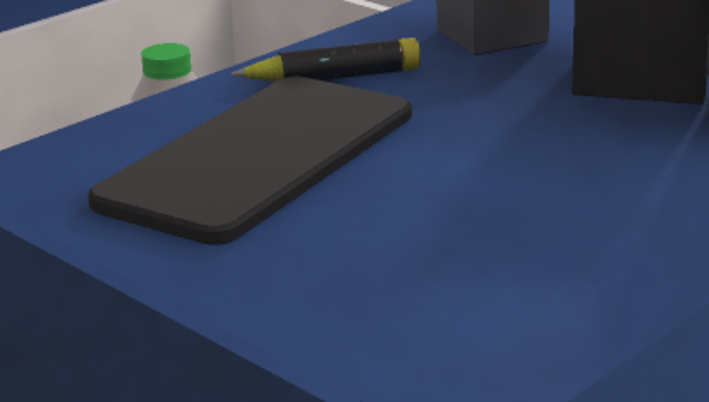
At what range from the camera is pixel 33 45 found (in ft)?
3.11

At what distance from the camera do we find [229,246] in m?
0.59

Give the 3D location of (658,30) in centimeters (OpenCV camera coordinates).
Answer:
(14.1, -7.9, 69.5)

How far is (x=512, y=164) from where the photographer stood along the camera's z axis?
2.140 feet

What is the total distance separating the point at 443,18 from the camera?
2.616 feet

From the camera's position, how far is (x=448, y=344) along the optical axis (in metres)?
0.52

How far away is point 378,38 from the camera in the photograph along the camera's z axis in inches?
31.55

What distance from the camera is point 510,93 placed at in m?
0.72

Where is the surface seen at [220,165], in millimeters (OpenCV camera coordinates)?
(-57, -15, 640)

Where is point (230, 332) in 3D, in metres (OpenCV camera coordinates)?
(-0.044, 0.046, 0.533)

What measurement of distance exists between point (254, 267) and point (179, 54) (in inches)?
14.50

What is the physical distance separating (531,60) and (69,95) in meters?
0.35

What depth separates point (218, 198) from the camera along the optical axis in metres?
0.61

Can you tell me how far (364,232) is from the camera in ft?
1.96

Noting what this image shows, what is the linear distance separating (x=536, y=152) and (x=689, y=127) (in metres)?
0.07
